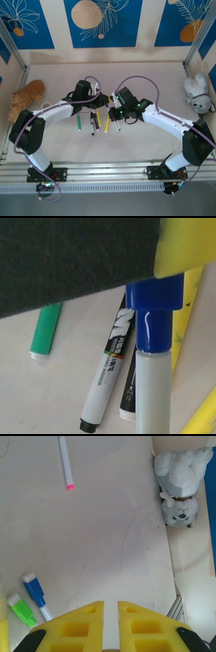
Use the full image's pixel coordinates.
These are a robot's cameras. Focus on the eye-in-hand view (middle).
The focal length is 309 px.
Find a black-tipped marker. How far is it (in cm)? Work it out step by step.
Pixel: (106, 371)
Edges: (101, 361), (120, 368)
Size in pixels = sqrt((120 - 101)^2 + (368 - 361)^2) = 20 px
Real size: about 1.5 cm
Distance from the camera = focal length * real size / size in pixels = 309 * 1.5 / 20 = 23.2 cm
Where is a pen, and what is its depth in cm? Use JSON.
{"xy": [153, 403], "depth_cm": 8.0}
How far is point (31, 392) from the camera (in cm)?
28.1
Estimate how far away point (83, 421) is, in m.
0.238
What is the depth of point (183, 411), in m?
0.219
